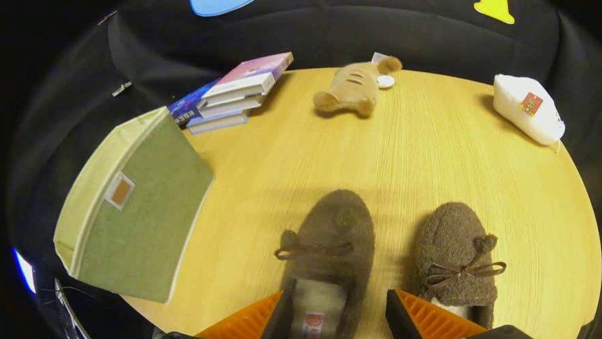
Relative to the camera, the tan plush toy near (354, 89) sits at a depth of 399 mm.
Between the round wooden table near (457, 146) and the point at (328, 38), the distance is 565 mm.
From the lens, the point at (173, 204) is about 306 mm away.
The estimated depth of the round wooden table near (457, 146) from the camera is 309 mm.
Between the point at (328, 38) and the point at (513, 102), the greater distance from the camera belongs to the point at (328, 38).
